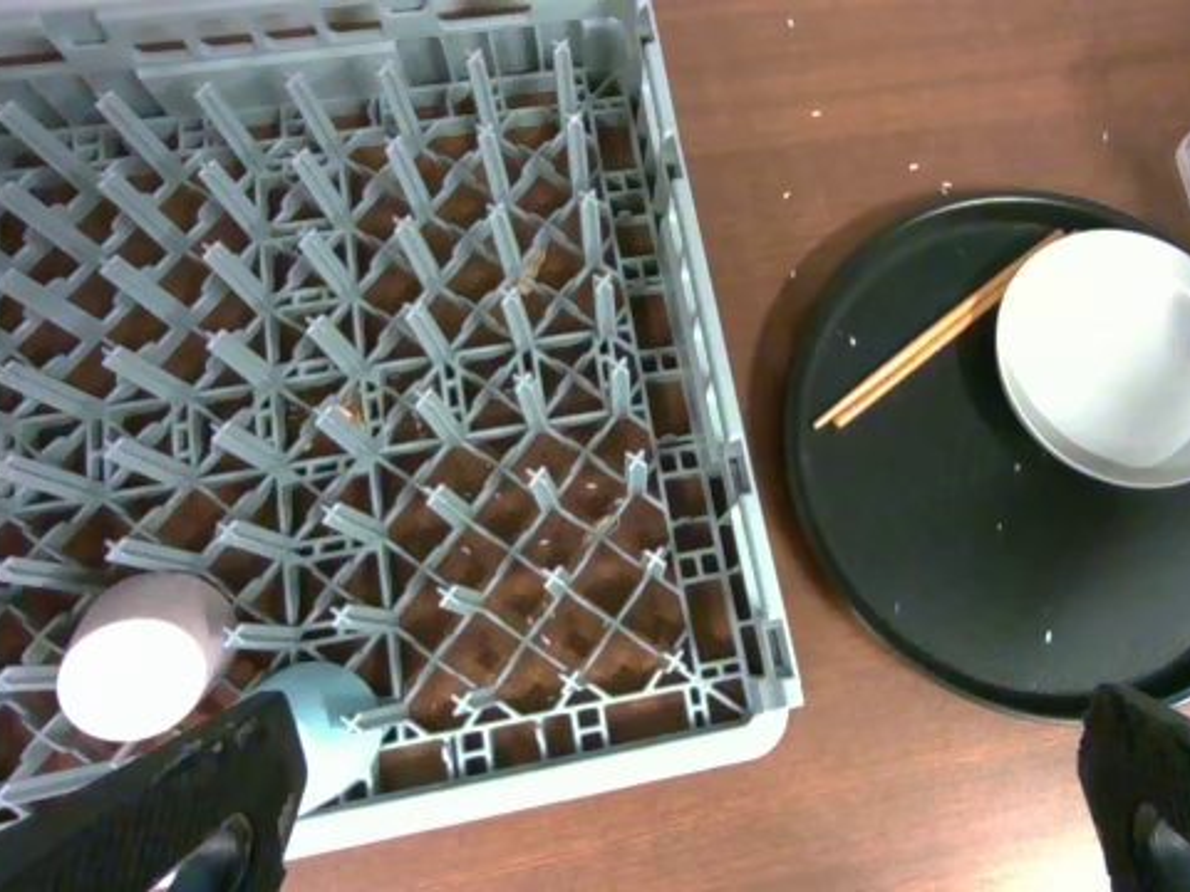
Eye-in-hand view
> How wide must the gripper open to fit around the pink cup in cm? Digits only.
7
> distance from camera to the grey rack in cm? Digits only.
45
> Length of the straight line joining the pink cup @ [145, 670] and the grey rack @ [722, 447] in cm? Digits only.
30
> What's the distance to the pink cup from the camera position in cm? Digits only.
37
